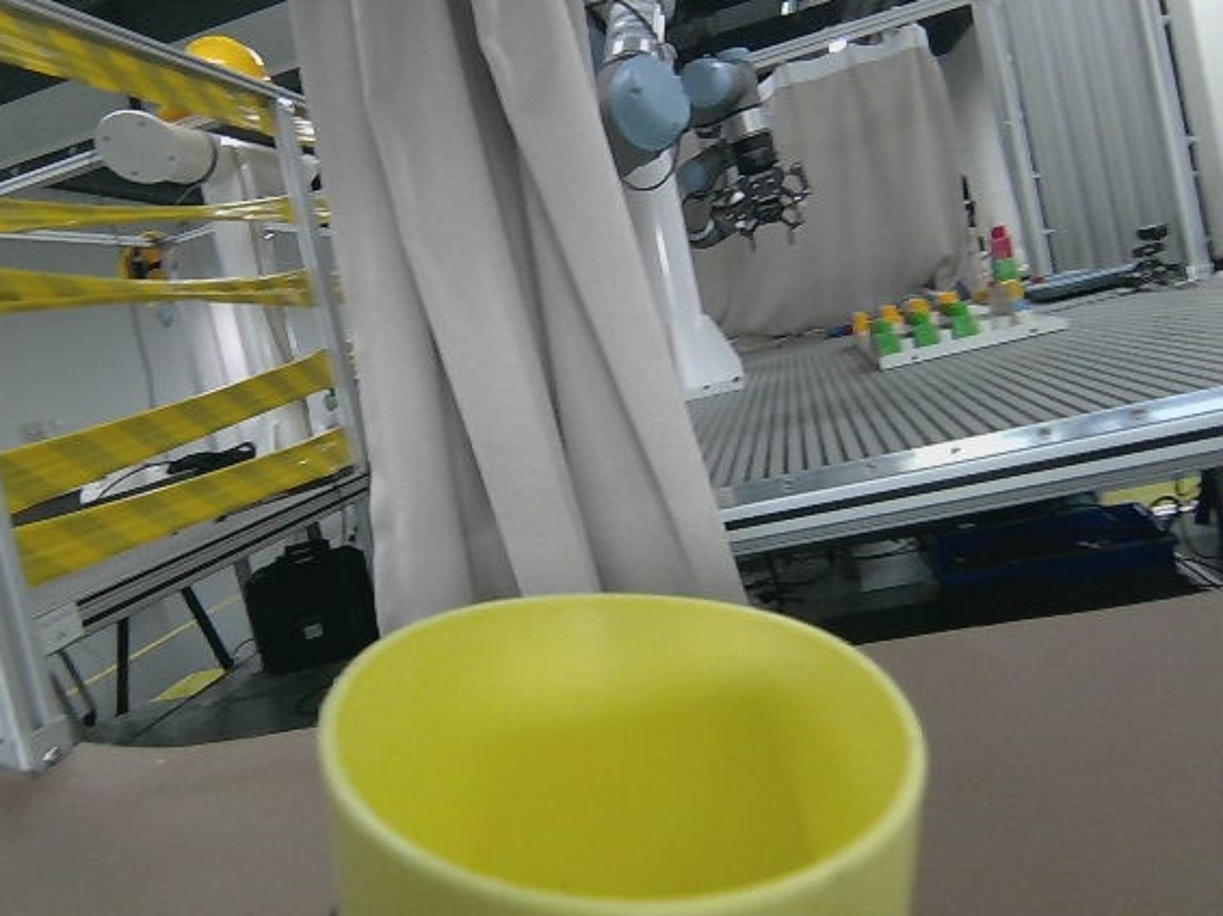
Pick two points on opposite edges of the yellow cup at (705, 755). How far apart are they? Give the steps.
Physical span ≈ 7.1 cm
Opposite edges: (321, 755), (923, 755)
Span in the image = 923 - 321 = 602 px
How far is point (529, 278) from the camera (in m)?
1.006
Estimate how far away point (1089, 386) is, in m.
1.097
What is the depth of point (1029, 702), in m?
0.341
